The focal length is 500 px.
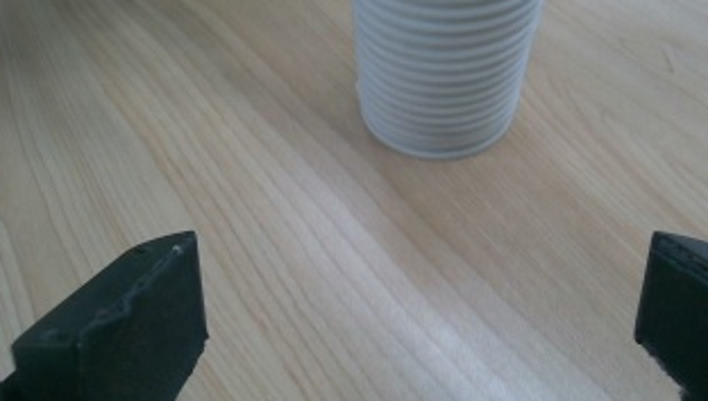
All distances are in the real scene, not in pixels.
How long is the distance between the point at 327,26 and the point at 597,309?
0.663 feet

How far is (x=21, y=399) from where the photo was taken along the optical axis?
6.0cm

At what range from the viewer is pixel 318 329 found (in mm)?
176

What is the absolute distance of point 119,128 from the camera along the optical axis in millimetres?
246

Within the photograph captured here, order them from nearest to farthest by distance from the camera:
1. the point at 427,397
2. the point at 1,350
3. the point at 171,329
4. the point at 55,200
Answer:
the point at 171,329
the point at 427,397
the point at 1,350
the point at 55,200

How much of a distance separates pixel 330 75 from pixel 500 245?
125 mm

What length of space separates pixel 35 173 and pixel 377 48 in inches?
6.62

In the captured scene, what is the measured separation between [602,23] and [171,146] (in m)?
0.232

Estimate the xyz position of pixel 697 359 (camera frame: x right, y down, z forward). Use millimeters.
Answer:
(54, 25, 74)

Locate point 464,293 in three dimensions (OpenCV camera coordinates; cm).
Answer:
(4.1, 3.4, 17.9)

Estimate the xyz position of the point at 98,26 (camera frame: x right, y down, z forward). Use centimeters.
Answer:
(-14.9, -10.2, 29.9)

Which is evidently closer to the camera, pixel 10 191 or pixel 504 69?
pixel 504 69

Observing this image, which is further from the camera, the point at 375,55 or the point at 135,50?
the point at 135,50

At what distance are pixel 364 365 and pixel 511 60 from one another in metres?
0.122

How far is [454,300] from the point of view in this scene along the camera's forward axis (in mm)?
177

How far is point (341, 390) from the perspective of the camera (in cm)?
16.2

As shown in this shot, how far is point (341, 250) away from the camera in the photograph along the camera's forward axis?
0.194 meters

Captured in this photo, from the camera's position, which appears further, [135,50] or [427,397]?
[135,50]

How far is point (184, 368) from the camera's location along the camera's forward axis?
8.4cm

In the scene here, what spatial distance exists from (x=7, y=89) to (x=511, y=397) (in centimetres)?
28.9

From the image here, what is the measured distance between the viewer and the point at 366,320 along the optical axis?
176 millimetres

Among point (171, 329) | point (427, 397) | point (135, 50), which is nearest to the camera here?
point (171, 329)

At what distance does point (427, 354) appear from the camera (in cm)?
16.7
